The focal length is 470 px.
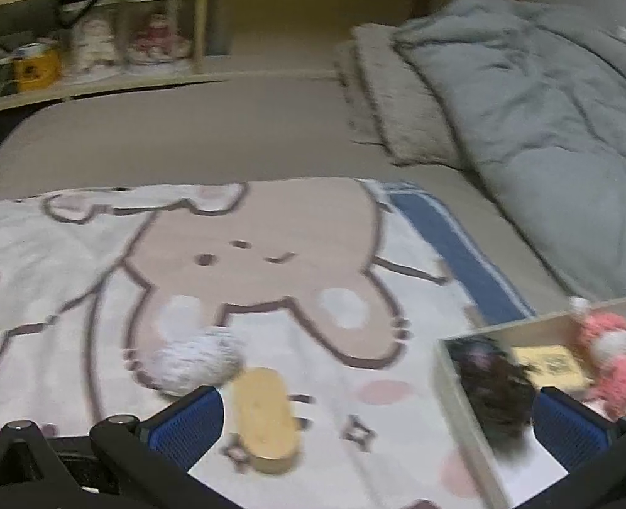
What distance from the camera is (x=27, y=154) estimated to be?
2.473ft

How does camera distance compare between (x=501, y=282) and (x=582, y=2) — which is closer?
(x=501, y=282)

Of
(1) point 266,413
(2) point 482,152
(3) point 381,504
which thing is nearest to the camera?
(3) point 381,504

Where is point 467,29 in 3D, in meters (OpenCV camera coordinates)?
(0.271, -0.421, 0.764)

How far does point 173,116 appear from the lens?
2.938ft

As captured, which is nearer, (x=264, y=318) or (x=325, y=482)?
(x=325, y=482)

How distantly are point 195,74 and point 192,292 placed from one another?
2.543ft

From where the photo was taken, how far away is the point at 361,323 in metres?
0.457

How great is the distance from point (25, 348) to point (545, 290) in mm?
599

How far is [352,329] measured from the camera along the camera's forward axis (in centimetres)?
45.0

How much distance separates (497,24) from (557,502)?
911 millimetres

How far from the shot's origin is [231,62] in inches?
46.72

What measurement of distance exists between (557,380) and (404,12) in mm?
1268

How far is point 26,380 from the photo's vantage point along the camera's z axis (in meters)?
0.361

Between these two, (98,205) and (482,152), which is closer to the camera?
(98,205)

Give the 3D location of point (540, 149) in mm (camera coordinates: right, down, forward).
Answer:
(343, -167, 648)

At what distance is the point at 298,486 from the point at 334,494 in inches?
1.07

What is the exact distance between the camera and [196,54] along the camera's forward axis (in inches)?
41.01

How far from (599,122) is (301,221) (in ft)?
1.686

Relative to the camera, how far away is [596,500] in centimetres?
5.7

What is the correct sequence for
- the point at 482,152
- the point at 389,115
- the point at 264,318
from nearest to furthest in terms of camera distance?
the point at 264,318 < the point at 482,152 < the point at 389,115

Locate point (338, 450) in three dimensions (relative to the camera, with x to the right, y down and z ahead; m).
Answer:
(0.017, 0.150, 0.340)

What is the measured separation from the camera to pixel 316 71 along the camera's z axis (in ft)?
3.664
